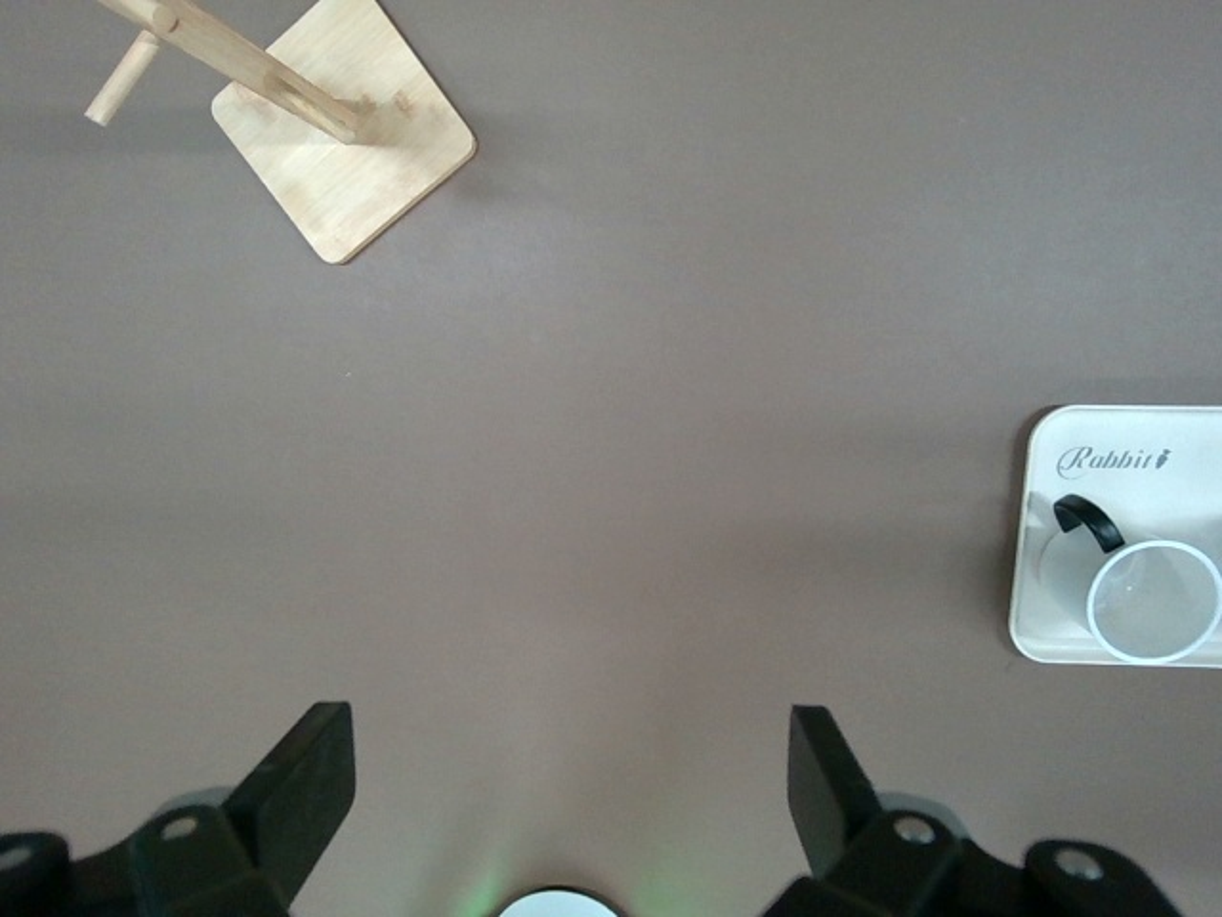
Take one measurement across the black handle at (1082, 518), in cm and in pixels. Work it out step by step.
Actual size ≈ 5.6 cm
Endpoints: (1054, 503), (1123, 541)
Size in pixels = √((1123 − 1054)² + (541 − 503)²) = 79 px
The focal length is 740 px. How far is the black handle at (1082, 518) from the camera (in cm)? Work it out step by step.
Depth = focal length × actual size ÷ size in pixels = 740 × 5.6 ÷ 79 = 52.5 cm
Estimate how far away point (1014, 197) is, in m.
0.57
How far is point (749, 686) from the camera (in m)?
0.66
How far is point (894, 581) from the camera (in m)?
0.64
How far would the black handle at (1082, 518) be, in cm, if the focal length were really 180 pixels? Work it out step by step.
Depth = focal length × actual size ÷ size in pixels = 180 × 5.6 ÷ 79 = 12.8 cm
